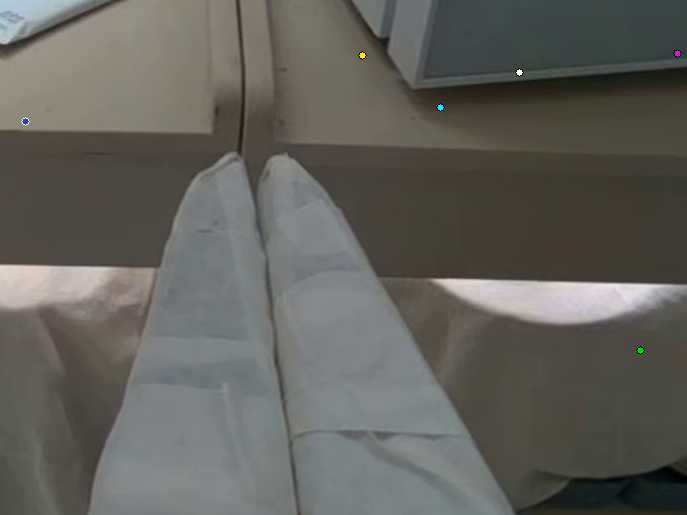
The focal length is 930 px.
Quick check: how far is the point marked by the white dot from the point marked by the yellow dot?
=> 8.8 cm
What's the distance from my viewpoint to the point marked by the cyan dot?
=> 51.4 cm
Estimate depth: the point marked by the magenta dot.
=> 54.4 cm
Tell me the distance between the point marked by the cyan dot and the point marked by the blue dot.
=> 21.9 cm
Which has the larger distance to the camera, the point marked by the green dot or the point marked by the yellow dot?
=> the point marked by the green dot
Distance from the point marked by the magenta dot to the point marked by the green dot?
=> 32.5 cm
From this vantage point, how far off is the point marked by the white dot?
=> 51.8 cm
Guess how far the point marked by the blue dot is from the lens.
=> 45.3 cm
